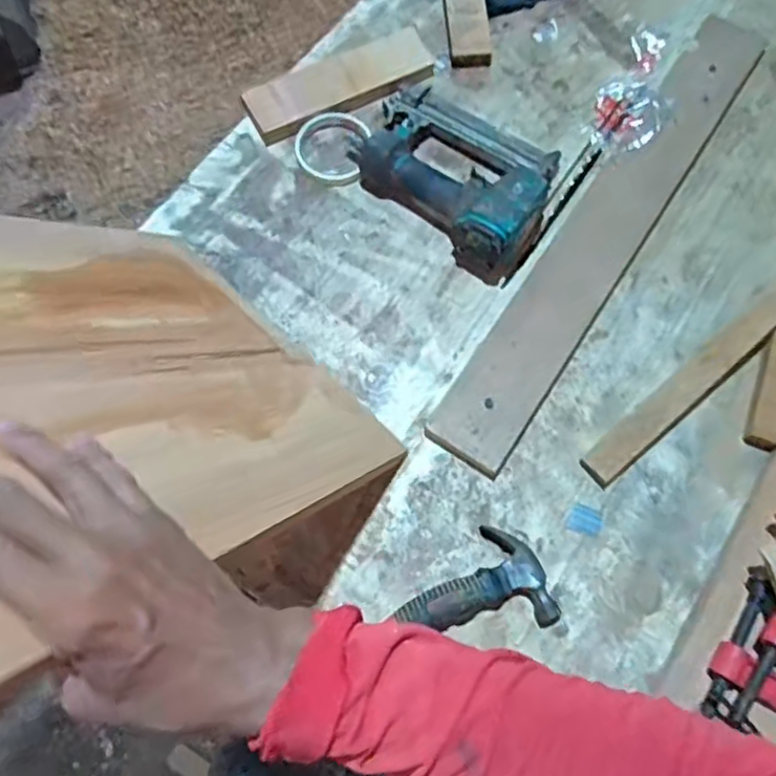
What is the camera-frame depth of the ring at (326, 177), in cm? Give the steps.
Edge pixels: (295, 135), (371, 135)
True span parallel to the image plane ≈ 8.6 cm
Span in the image = 371 - 295 = 76 px
Focal length ≈ 660 px
Distance = focal length × true span / span in the image = 660 × 8.6 / 76 = 74.7 cm
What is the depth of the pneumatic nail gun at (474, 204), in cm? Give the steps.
Edge pixels: (352, 146), (521, 259)
True span parallel to the image plane ≈ 22.2 cm
Span in the image = √((521 - 352)² + (259 - 146)²) = 203 px
Distance = focal length × true span / span in the image = 660 × 22.2 / 203 = 72.2 cm
